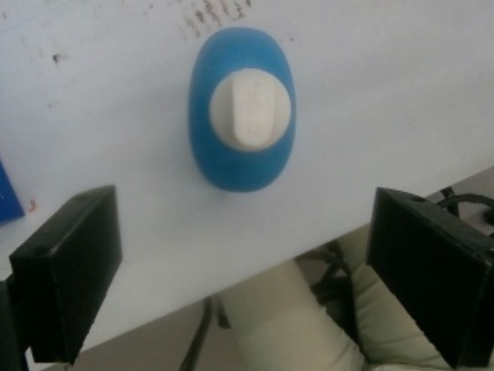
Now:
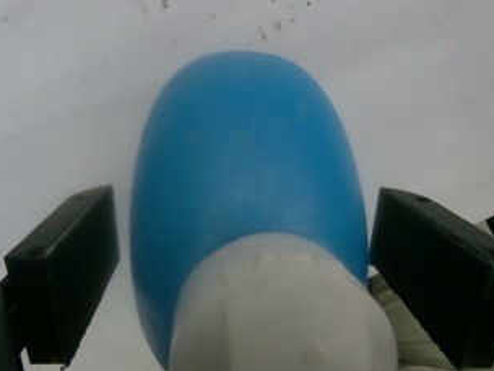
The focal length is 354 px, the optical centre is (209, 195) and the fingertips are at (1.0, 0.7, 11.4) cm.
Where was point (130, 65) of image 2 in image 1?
[172, 71]
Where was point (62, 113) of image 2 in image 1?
[123, 100]
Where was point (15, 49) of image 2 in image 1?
[98, 57]
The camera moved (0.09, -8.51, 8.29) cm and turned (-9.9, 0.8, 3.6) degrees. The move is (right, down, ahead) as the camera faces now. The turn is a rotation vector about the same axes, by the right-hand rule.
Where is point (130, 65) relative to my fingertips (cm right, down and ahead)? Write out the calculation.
In image 1: (172, 71)
Lens distortion: small
Corrected for the turn = (172, 71) rotated by (9.9, -0.8, -3.6) degrees = (153, 0)
Shift in y = 0 - 65 = -65 px
Pixels from centre = 0 - 195 = -195 px
Depth = (focal length × move down - pixels from centre × move ahead) / shift = (354 × (-8.51) - (-195) × 8.29) / (-65) = (-3012.54 - (-1616.55)) / (-65) = -1395.99 / (-65) = 21.5 cm
Right of the camera = (x - centre x) × depth / focal length = (130 - 209) × 21.5 / 354 = -4.8 cm
Down from the camera = (y - centre y) × depth / focal length = (65 - 195) × 21.5 / 354 = -7.9 cm
From the fingertips = (right, down, depth) - fingertips = (-4.8, -7.9, 21.5) - (1.0, 0.7, 11.4) = (-5.8, -8.6, 10.1) cm
Would the fingertips close on that exact spot? no
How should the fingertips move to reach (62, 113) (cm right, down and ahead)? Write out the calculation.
In image 1: (123, 100)
Lens distortion: small
Corrected for the turn = (123, 100) rotated by (9.9, -0.8, -3.6) degrees = (104, 36)
Shift in y = 36 - 113 = -77 px
Pixels from centre = 36 - 195 = -159 px
Depth = (focal length × move down - pixels from centre × move ahead) / shift = (354 × (-8.51) - (-159) × 8.29) / (-77) = (-3012.54 - (-1318.11)) / (-77) = -1694.43 / (-77) = 22.0 cm
Right of the camera = (x - centre x) × depth / focal length = (62 - 209) × 22.0 / 354 = -9.1 cm
Down from the camera = (y - centre y) × depth / focal length = (113 - 195) × 22.0 / 354 = -5.1 cm
From the fingertips = (right, down, depth) - fingertips = (-9.1, -5.1, 22.0) - (1.0, 0.7, 11.4) = (-10.1, -5.8, 10.6) cm
Would the fingertips close on that exact spot? no
